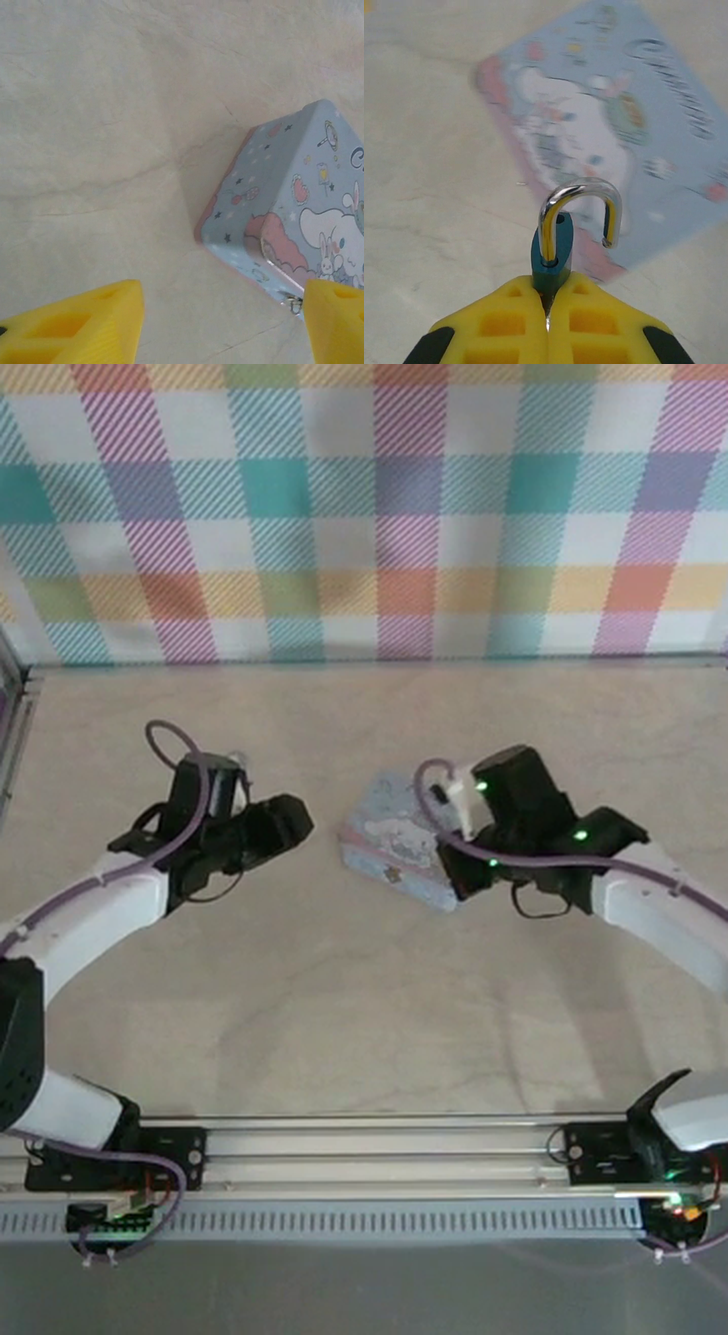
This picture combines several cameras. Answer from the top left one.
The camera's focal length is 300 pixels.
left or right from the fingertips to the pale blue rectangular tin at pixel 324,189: right
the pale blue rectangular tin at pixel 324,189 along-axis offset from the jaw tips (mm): 111
